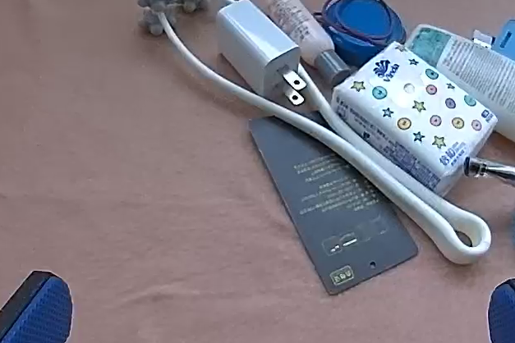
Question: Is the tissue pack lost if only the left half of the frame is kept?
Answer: Yes.

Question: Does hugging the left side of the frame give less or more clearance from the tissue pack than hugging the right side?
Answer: More.

